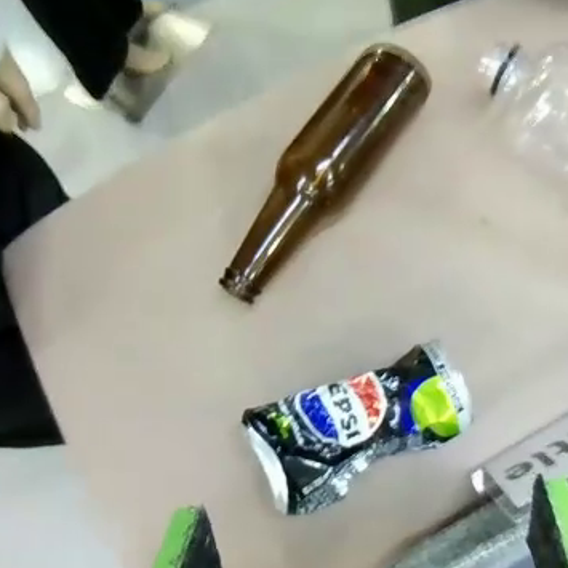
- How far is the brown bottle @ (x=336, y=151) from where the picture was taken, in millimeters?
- 335 millimeters.
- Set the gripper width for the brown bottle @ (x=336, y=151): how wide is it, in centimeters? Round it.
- 5 centimeters.
